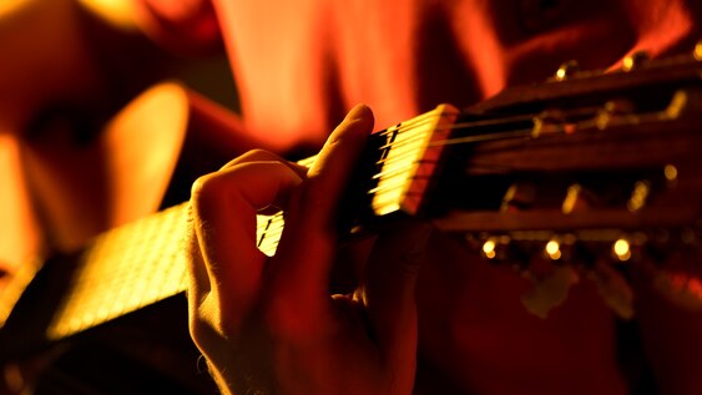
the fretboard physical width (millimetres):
50
